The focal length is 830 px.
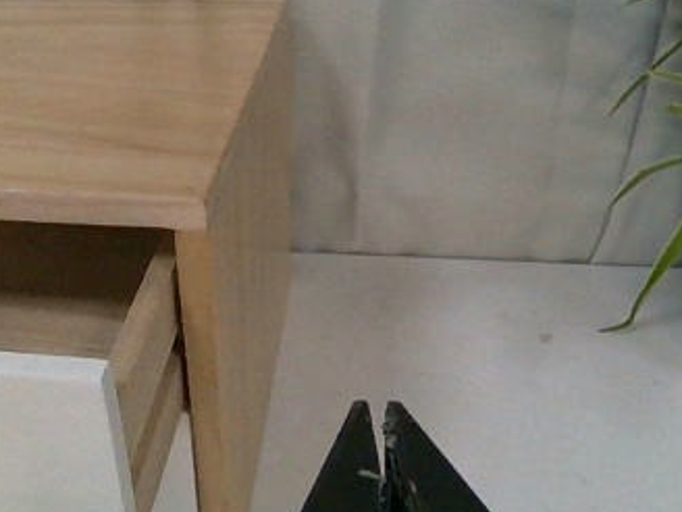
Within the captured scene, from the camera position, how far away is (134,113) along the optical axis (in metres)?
0.332

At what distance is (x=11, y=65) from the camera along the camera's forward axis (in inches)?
15.01

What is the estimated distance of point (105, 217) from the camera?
27.5 centimetres

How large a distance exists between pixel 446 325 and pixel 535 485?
143mm

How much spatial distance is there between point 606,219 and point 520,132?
0.099m

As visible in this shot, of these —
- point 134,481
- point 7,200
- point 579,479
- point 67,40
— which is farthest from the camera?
point 579,479

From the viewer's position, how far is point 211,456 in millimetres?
335

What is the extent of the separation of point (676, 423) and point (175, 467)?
319 millimetres

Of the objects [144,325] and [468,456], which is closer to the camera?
[144,325]

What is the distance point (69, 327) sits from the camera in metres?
0.344

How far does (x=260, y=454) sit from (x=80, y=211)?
0.239m

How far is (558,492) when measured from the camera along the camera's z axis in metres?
0.463

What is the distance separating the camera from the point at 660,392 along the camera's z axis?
1.748ft

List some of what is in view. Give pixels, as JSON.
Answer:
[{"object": "cabinet", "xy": [238, 263]}]

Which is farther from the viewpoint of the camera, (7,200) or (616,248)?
(616,248)

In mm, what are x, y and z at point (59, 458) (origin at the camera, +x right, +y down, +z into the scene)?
(-80, 57, 230)

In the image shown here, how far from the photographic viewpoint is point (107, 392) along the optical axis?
0.218 m

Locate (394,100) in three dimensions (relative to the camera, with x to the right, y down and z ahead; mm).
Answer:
(36, -106, 569)
